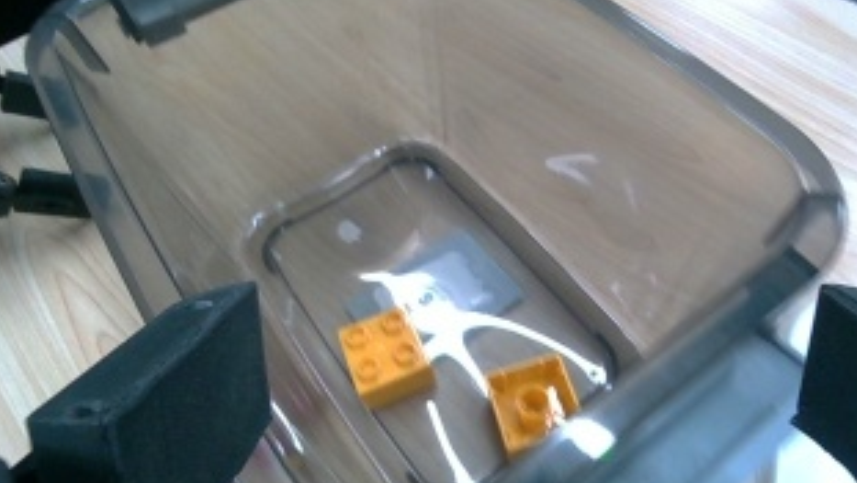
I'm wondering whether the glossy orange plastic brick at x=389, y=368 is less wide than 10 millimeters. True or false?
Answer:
False.
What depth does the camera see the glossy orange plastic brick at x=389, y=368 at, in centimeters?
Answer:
24.5 centimeters.
